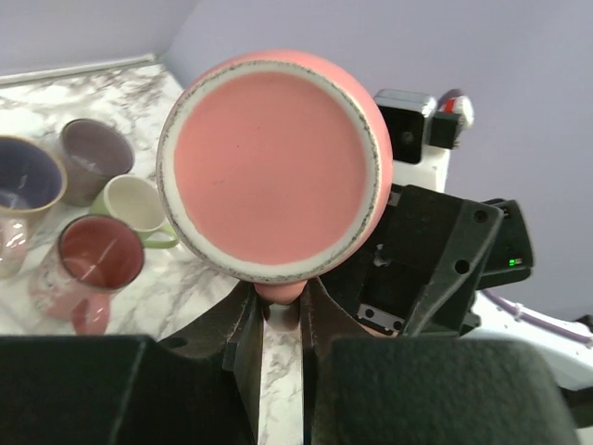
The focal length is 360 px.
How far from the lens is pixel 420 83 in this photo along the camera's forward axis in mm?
638

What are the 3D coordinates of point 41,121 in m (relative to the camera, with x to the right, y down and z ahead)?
(-0.373, -0.152, 0.518)

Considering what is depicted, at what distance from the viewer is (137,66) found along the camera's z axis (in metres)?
0.710

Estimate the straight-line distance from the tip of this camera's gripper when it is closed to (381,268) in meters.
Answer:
0.113

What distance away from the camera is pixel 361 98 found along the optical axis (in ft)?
0.298

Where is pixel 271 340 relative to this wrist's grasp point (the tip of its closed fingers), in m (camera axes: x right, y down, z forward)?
(-0.043, 0.187, 0.506)

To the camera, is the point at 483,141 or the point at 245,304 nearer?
the point at 245,304

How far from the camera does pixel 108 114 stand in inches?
24.02

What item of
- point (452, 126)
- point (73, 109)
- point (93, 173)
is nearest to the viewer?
point (452, 126)

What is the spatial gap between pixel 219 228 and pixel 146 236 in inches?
16.00

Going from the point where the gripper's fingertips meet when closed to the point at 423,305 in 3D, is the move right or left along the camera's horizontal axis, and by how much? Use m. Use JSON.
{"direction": "right", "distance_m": 0.070}

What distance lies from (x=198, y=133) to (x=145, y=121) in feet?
2.118

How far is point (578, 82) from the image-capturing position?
0.548m

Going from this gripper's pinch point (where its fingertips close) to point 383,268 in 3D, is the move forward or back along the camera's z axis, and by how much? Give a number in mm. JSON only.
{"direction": "forward", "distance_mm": 93}

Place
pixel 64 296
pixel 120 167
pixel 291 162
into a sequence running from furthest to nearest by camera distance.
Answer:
pixel 120 167
pixel 64 296
pixel 291 162

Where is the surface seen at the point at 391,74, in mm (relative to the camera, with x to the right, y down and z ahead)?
(165, -274, 650)

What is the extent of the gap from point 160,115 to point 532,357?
75.8cm

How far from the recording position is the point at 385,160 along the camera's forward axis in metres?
0.094

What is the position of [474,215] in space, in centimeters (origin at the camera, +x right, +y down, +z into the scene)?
(10.0, -0.7, 20.7)

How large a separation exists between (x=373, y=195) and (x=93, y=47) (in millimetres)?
695

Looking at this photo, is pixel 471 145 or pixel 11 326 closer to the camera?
pixel 11 326

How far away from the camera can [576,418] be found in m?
0.416

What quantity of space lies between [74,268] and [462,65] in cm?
64.0

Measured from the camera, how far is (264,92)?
0.088m

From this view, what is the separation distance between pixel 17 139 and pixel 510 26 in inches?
26.51

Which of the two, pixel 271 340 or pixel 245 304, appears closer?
pixel 245 304

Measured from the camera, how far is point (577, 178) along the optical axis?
1.995 ft
